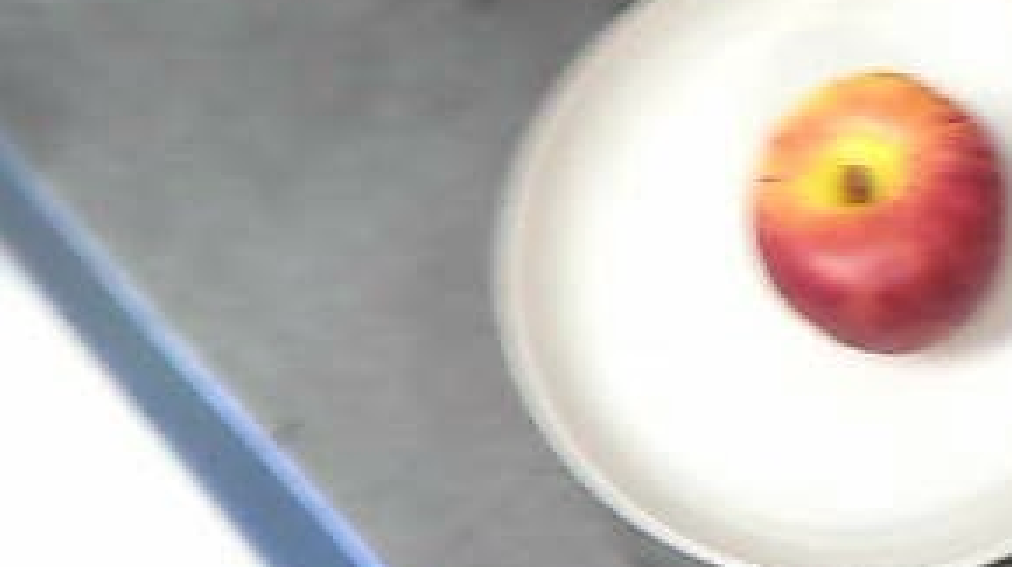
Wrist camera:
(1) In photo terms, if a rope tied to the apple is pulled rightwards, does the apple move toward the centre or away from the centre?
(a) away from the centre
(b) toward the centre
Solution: a
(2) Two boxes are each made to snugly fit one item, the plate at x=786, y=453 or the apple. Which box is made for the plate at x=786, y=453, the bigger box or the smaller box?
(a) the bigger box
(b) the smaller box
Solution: a
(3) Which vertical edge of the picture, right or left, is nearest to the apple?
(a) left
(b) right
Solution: b
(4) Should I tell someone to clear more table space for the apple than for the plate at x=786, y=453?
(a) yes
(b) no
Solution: b
